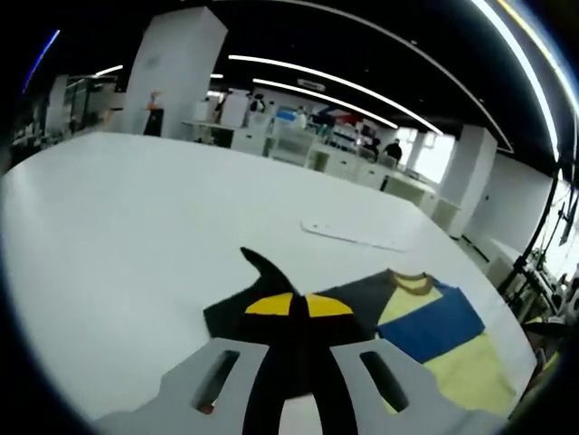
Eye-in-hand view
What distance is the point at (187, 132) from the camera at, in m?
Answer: The camera is 2.46 m from the point at (187, 132).
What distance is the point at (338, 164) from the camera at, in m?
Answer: The camera is 2.44 m from the point at (338, 164).
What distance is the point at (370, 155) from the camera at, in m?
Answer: The camera is 3.98 m from the point at (370, 155).
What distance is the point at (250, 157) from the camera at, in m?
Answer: The camera is 0.87 m from the point at (250, 157).
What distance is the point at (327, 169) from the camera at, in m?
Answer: The camera is 2.46 m from the point at (327, 169).
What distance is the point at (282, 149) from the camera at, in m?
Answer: The camera is 2.30 m from the point at (282, 149).
